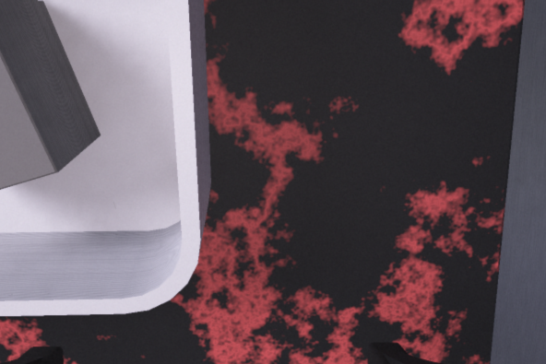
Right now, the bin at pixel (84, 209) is 12.8 cm from the gripper tips.
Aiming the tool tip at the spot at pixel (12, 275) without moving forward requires 8.9 cm to the left and 1.3 cm up.
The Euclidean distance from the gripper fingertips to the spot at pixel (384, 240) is 13.8 cm.
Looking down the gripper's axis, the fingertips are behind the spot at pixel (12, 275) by 6.1 cm.
